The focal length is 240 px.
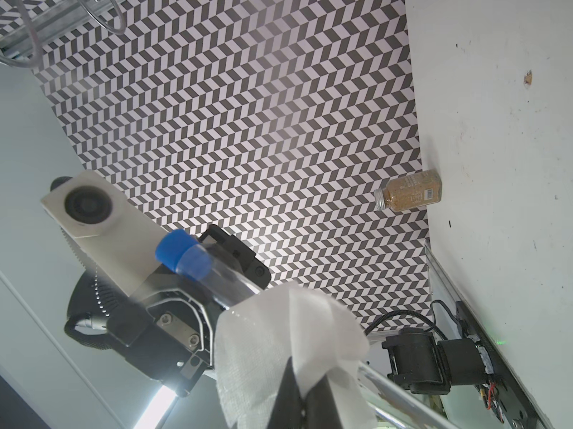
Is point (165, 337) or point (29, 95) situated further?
point (29, 95)

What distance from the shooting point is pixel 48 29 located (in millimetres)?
610

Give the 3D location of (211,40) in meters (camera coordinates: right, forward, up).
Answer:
(-0.168, 0.567, 0.369)

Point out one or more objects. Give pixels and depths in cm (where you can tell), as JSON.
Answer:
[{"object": "crumpled white tissue", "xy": [276, 331]}, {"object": "spice jar", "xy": [408, 191], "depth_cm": 44.0}]

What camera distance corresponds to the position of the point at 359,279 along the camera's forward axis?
2.386 feet

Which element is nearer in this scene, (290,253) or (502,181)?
(502,181)

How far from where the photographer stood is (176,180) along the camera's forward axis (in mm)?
718

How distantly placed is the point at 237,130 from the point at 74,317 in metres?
0.511

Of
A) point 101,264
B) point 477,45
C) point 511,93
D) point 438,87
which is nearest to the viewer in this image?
point 101,264

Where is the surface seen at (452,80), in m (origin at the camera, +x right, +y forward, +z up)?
(0.215, 0.312, 0.162)

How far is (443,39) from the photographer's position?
1.020 feet

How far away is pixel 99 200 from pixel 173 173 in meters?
0.595

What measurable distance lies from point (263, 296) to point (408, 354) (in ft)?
1.250

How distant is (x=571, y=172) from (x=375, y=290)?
62.6 centimetres

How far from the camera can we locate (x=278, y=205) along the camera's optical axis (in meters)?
0.684

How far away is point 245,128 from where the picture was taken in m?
0.625

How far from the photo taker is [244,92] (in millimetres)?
594

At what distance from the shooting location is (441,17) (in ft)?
1.005
